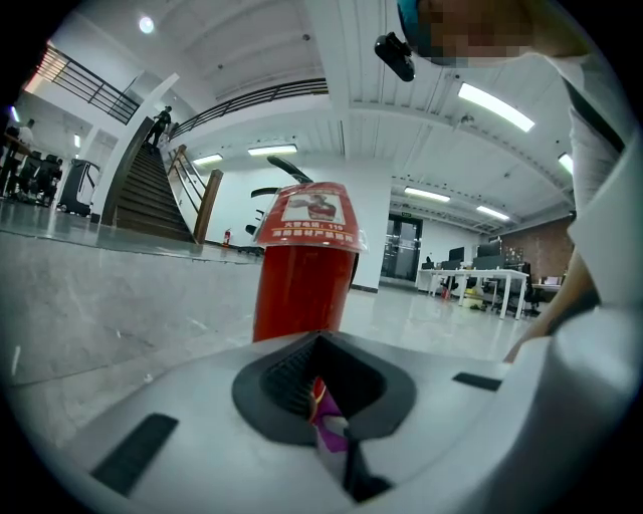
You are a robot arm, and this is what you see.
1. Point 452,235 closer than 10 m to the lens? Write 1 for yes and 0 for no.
1
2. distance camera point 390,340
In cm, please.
around 79.8 cm
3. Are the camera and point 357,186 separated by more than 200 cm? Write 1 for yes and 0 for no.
1
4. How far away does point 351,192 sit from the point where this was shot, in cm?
around 286.0 cm
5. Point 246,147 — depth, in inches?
around 116.5 in
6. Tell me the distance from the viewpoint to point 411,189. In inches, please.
around 118.5 in
